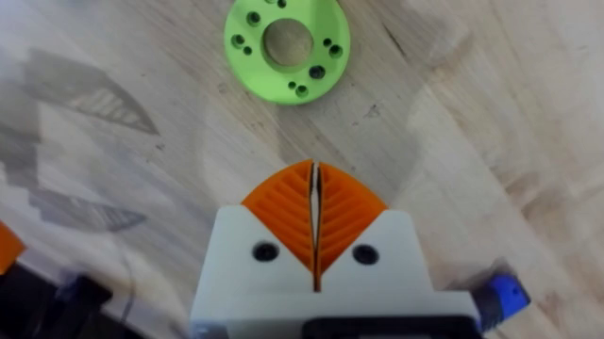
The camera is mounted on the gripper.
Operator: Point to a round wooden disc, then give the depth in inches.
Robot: I'd need a view that shows the round wooden disc, and this one doesn't.
Operator: Locate the green holed disc with one point.
Robot: (x=287, y=46)
Operator: Please tell me the depth of the surface at (x=207, y=67) as seen from the camera.
Robot: 10.7 inches.
